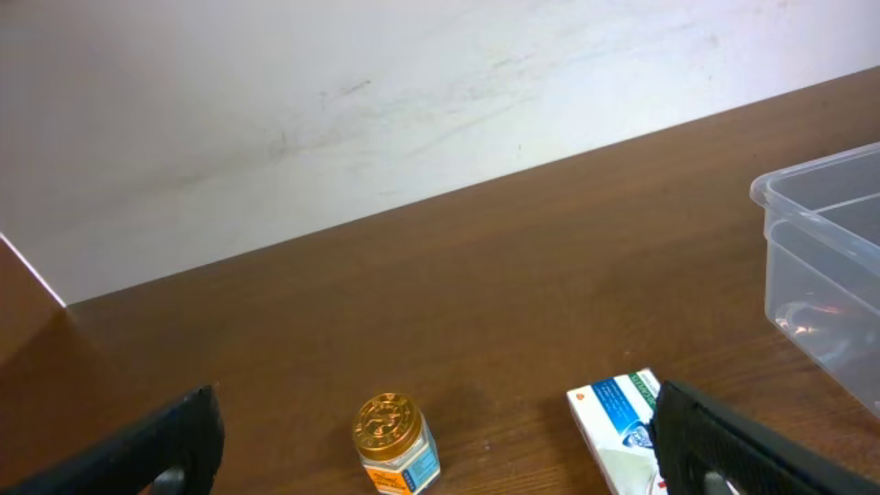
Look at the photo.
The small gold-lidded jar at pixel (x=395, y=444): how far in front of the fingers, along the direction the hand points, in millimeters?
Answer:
94 millimeters
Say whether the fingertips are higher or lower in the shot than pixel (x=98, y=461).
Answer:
Higher
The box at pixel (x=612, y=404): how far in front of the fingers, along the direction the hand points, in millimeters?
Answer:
112 millimeters
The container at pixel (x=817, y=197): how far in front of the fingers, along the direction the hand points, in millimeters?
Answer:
184 millimeters
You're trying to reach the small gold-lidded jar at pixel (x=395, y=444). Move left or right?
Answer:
Left
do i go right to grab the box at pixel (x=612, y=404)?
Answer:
Yep
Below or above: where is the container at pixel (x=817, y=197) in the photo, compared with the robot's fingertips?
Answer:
Above
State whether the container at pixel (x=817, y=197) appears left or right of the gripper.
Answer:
Right
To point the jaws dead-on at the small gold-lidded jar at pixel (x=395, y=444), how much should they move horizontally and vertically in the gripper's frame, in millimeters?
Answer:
Left by 24 millimeters; down by 124 millimeters
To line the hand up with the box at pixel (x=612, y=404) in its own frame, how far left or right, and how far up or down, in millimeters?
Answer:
Right by 95 millimeters; down by 113 millimeters
